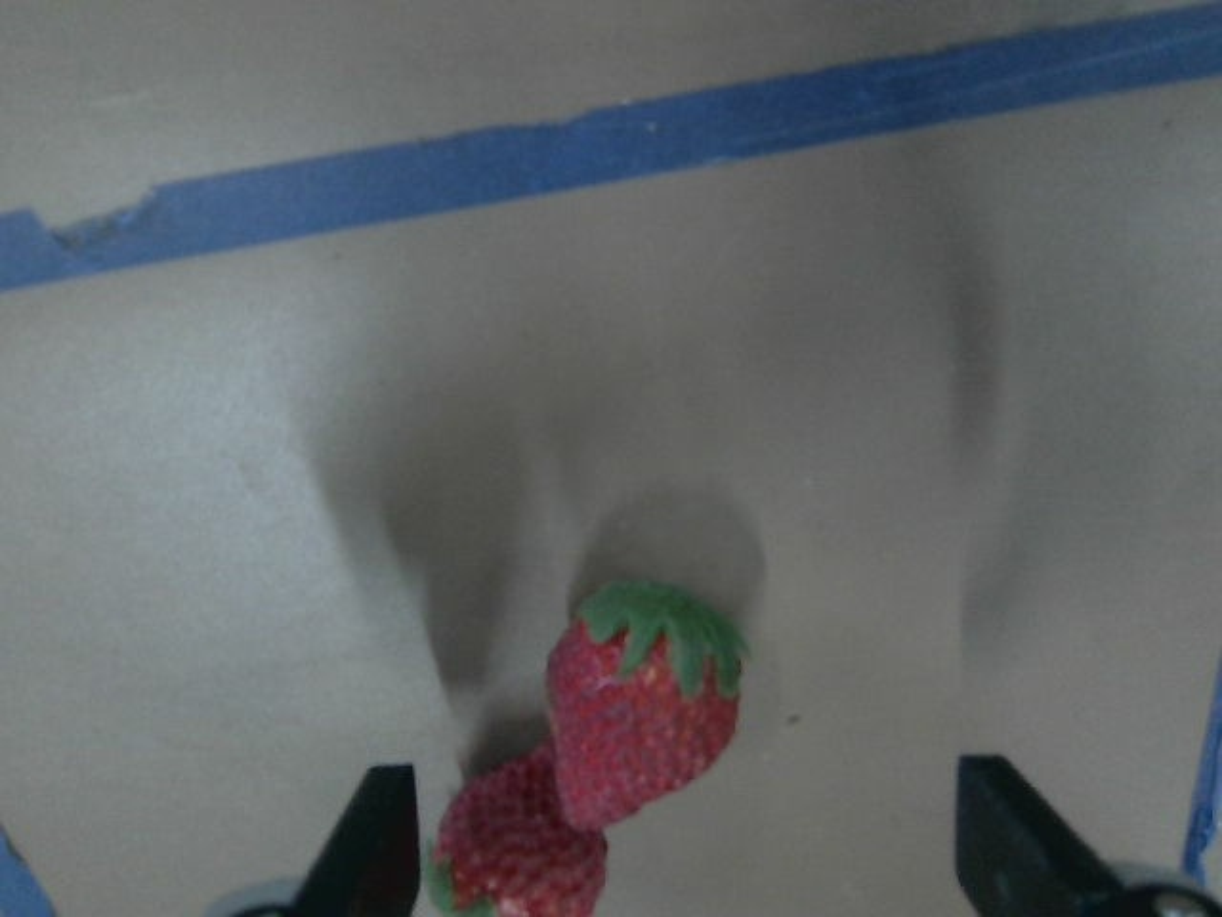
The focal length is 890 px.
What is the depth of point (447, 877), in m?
0.15
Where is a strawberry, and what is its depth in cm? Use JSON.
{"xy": [642, 673], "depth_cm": 13.0}
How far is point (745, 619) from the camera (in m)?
0.16
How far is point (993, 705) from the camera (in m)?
0.17
